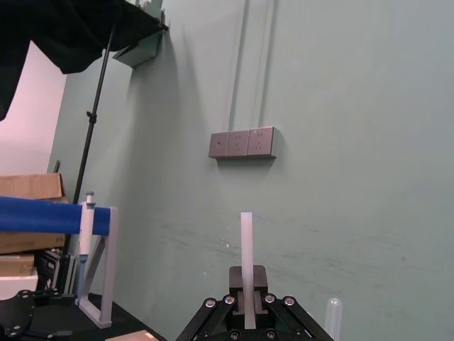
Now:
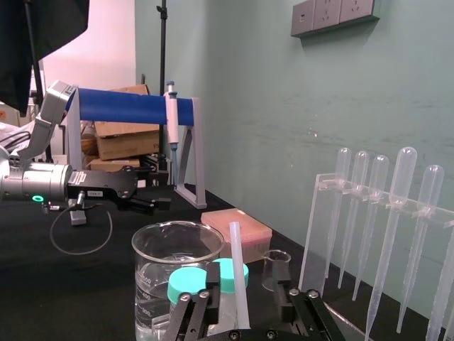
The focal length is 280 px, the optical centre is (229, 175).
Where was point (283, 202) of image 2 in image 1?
[195, 311]
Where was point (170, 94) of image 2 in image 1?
[88, 205]
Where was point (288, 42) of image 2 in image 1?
[206, 161]
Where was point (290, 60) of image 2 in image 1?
[207, 175]
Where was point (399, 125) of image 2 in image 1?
[295, 244]
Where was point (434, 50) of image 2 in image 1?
[314, 188]
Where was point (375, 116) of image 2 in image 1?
[276, 234]
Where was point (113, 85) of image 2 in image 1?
[20, 168]
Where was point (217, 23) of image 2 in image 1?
[144, 131]
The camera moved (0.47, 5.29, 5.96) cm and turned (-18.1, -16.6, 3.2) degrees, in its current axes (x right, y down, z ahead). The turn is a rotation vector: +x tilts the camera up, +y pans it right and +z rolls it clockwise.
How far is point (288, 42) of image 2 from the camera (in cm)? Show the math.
Match in image 1: (206, 161)
Lens distortion: small
Corrected for the turn = (206, 161) rotated by (18.1, 16.6, -3.2) degrees = (286, 65)
Disparity in y = 65 - 42 = 23 px
Pixels from centre = 65 - 175 = -110 px
Depth = (focal length * move down - pixels from centre * move ahead) / disparity = (280 * 5.29 - (-110) * 5.96) / 23 = (1481.2 - (-655.6)) / 23 = 2136.8 / 23 = 92.9 cm
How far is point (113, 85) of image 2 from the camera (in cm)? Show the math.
Match in image 1: (20, 168)
Lens distortion: small
Corrected for the turn = (20, 168) rotated by (18.1, 16.6, -3.2) degrees = (118, 92)
Disparity in y = 92 - 85 = 7 px, too small to triangulate
Depth by eye ≈ 257.6 cm
